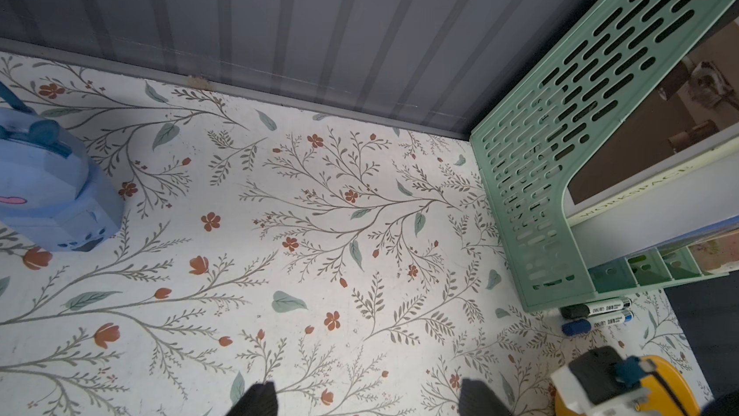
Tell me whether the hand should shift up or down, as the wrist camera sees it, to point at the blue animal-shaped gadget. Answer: Up.
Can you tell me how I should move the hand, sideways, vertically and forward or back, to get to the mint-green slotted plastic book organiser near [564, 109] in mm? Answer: 221 millimetres to the right, 51 millimetres up, 281 millimetres forward.
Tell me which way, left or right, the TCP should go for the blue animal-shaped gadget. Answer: Left.
